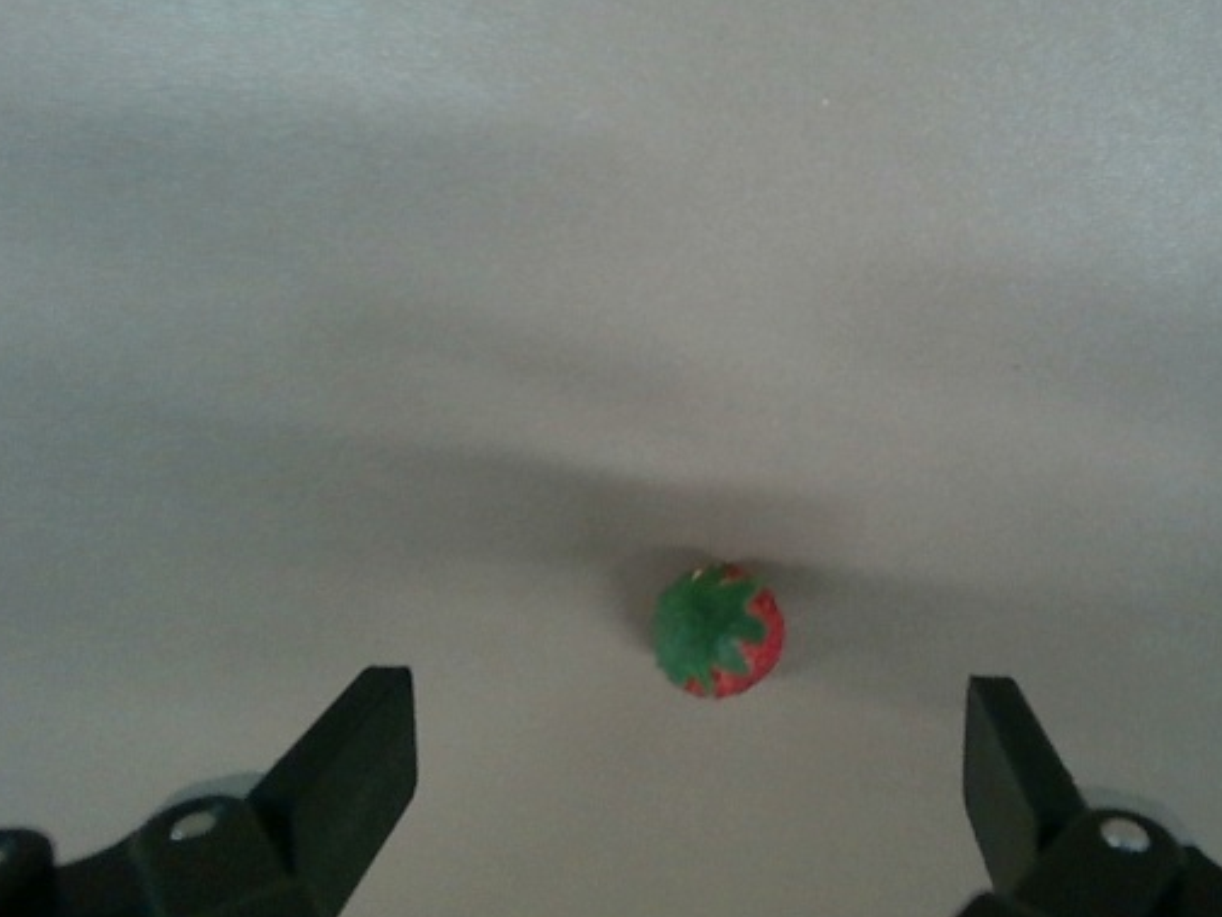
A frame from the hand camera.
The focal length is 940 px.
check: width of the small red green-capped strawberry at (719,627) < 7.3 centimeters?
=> Yes
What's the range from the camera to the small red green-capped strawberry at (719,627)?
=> The distance from the camera to the small red green-capped strawberry at (719,627) is 8.4 inches.
